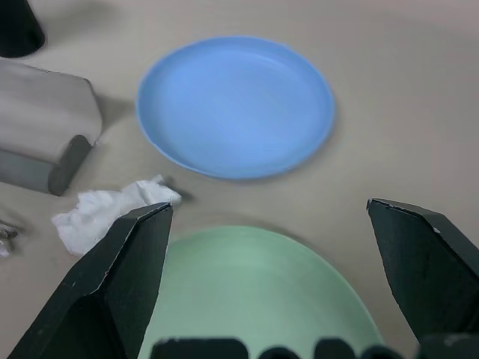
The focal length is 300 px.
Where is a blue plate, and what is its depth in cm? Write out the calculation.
Position in the image: (236, 108)
Endpoints: (137, 107), (334, 107)
Span in the image = 334 - 137 = 197 px
Actual span ≈ 18.2 cm
Distance = focal length · actual span / span in the image = 300 · 18.2 / 197 = 27.7 cm
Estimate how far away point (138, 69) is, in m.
0.307
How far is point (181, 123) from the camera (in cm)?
27.0
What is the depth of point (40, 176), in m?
0.218
